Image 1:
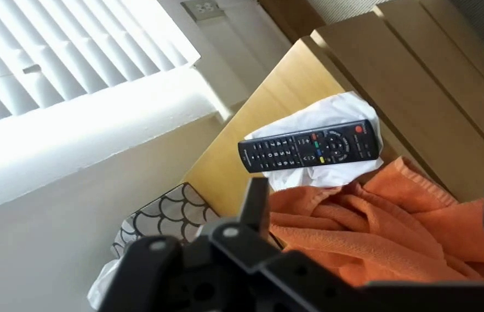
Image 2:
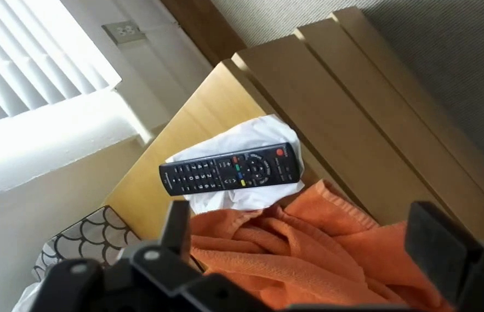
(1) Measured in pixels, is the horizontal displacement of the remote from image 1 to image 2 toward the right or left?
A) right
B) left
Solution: B)
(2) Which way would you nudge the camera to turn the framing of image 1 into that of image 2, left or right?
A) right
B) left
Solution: A)
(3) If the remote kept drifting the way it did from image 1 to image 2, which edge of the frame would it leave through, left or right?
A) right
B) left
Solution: B)
